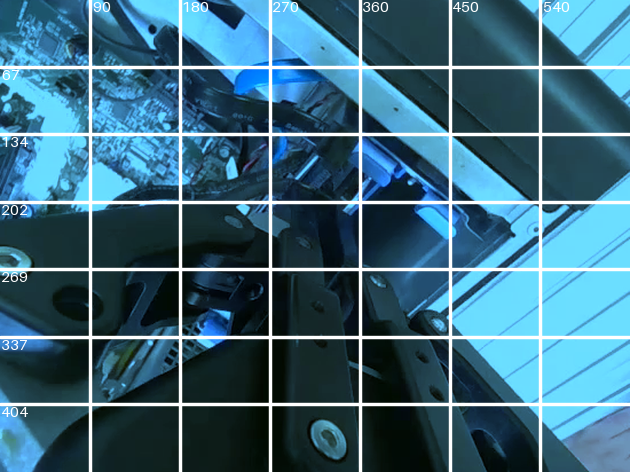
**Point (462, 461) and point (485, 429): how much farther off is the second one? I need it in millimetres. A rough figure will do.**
Just about 29 mm.

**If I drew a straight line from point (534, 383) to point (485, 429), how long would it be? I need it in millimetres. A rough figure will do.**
Straight line: 337 mm.

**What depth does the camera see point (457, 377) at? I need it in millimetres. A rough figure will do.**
It's roughly 109 mm from the lens.

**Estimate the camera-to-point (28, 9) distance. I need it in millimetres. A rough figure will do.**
278 mm from the camera.

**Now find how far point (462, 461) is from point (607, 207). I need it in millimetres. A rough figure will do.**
Straight line: 302 mm.

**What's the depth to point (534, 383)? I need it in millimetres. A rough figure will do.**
Maybe 392 mm.

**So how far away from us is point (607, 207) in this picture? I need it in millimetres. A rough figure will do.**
That's 313 mm.

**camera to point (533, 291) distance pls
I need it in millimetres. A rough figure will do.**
Close to 351 mm.

